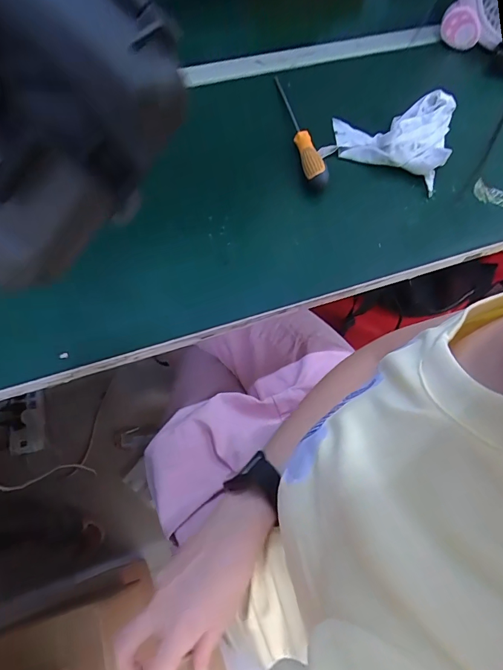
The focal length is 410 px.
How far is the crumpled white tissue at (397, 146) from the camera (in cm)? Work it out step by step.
Opposite edges: (332, 118), (447, 160)
True span ~ 16.9 cm
Span in the image = sqrt((447 - 332)**2 + (160 - 118)**2) = 122 px
Distance = focal length * true span / span in the image = 410 * 16.9 / 122 = 56.8 cm
